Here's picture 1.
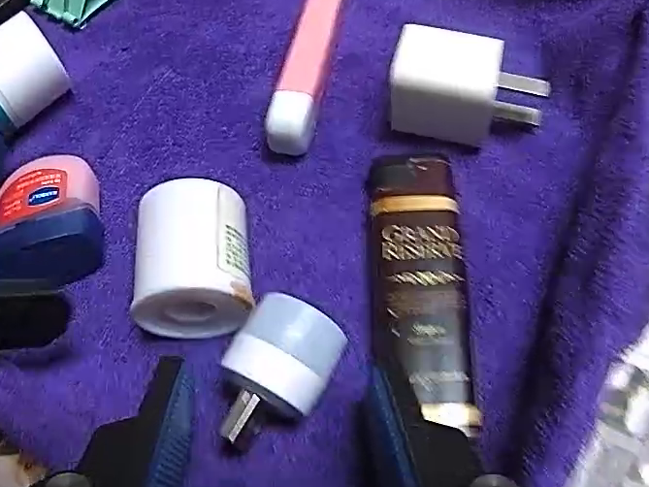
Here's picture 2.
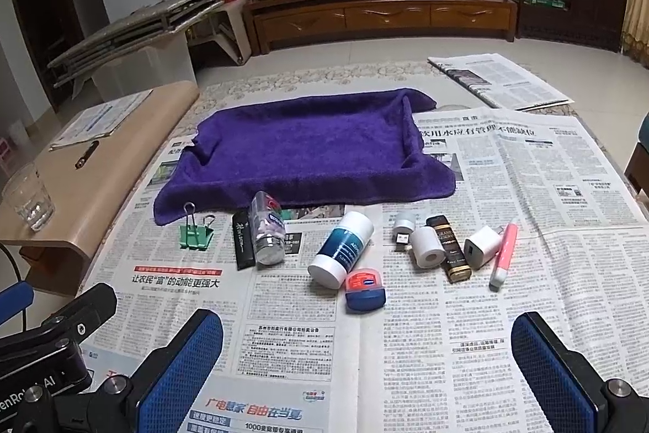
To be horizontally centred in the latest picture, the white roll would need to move left.
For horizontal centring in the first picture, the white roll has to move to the right.
